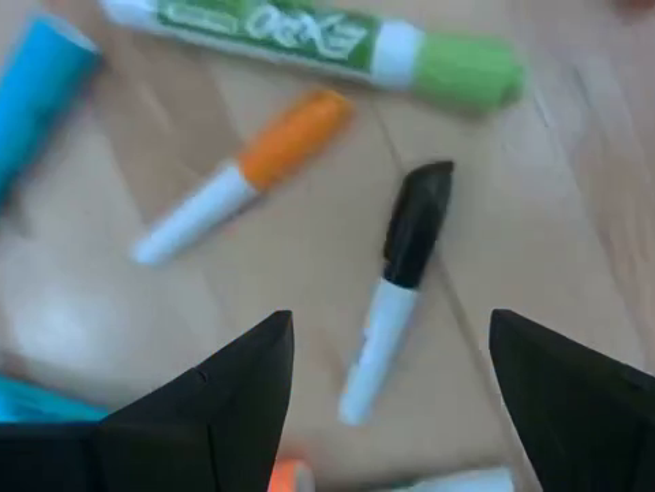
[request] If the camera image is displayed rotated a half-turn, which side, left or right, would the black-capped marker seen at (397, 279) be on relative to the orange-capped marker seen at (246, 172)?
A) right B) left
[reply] B
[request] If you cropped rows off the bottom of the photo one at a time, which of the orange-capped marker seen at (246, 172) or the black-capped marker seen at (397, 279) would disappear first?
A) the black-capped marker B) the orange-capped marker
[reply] A
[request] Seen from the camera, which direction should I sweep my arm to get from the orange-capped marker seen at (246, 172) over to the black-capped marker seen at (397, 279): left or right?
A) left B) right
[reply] B
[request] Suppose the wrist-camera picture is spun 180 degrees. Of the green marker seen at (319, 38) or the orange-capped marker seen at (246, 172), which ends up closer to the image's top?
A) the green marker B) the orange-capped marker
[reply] B
